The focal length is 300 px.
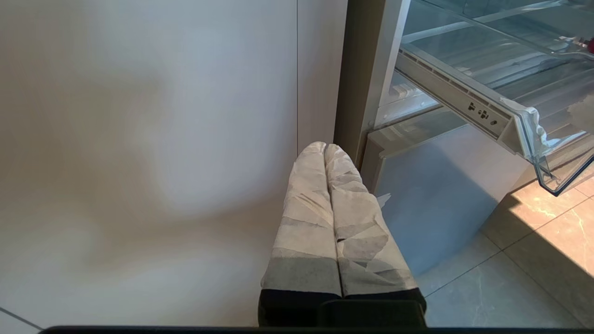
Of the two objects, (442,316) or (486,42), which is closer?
(486,42)

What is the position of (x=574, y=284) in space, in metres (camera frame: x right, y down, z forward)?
(1.052, 0.428, 1.132)

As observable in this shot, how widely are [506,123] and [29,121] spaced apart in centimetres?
49.3

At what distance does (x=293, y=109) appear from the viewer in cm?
41.8

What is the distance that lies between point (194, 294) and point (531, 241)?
4.453 ft

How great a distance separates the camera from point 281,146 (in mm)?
454

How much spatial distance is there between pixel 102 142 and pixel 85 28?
4.54 inches

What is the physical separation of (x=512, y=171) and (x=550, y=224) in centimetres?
75.8

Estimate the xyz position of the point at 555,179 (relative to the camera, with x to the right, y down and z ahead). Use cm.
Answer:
(28.8, 1.0, 33.2)

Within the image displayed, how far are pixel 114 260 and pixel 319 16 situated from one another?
1.407ft

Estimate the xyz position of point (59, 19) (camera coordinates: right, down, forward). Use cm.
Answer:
(-18.8, -12.1, 24.3)

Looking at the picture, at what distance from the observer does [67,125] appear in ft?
0.967

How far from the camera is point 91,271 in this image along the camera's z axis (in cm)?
42.8

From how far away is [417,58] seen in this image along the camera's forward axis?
438mm

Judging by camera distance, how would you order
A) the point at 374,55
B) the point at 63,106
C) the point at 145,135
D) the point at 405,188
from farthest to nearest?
the point at 405,188, the point at 374,55, the point at 145,135, the point at 63,106

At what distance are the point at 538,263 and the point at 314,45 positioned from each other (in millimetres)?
1355

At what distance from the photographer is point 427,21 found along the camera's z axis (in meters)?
0.478

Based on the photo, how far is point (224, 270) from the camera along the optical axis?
609mm

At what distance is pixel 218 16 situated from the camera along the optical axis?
0.296 meters

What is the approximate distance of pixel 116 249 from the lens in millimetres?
425

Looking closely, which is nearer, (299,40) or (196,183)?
(299,40)

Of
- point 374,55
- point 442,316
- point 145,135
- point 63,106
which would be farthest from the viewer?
point 442,316

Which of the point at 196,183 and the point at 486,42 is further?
the point at 486,42
